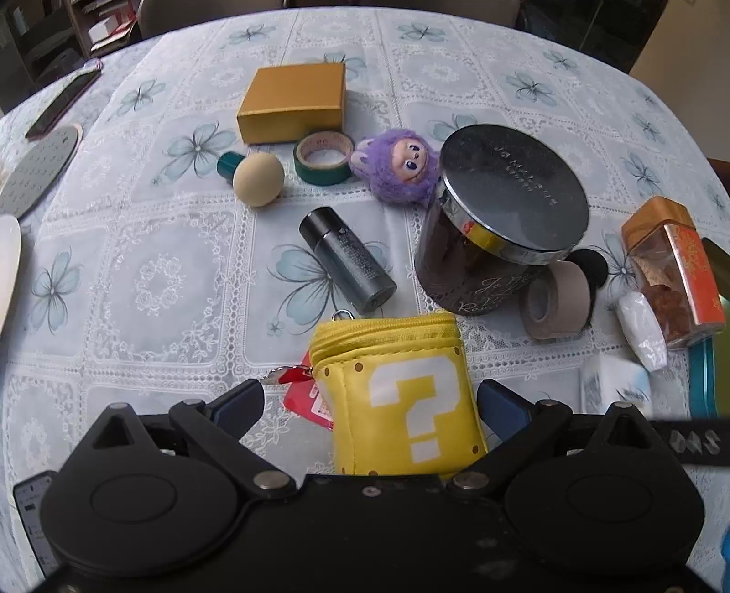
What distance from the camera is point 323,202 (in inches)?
9.39

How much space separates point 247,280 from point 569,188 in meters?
0.197

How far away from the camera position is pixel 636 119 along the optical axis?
36.5cm

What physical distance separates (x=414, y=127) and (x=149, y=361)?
0.935 feet

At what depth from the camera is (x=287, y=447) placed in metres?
0.175

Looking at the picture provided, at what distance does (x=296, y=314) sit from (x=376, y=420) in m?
0.104

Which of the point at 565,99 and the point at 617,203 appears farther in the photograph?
the point at 565,99

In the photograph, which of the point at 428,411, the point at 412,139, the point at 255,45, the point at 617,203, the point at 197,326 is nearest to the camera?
the point at 428,411

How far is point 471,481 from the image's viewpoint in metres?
0.058

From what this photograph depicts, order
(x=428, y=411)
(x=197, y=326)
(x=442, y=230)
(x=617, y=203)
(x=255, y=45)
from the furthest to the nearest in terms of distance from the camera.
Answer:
(x=255, y=45) → (x=617, y=203) → (x=197, y=326) → (x=442, y=230) → (x=428, y=411)

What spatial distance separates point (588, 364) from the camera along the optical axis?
199 mm

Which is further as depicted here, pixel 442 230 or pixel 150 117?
pixel 150 117

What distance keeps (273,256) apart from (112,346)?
5.31 inches

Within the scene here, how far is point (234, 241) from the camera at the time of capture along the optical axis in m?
0.222

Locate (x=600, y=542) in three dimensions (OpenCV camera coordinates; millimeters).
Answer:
(38, 40, 36)

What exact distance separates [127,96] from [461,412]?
19.57 inches

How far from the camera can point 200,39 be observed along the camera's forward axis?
0.350 meters

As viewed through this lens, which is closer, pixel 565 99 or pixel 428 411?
pixel 428 411

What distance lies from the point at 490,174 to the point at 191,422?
150mm

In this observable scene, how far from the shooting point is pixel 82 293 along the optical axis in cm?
19.6

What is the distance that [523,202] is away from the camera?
0.136m

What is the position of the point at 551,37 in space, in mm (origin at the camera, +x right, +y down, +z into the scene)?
(973, -1435, 1241)

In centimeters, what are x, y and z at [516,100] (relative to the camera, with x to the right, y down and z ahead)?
(16.6, -23.3, 32.0)
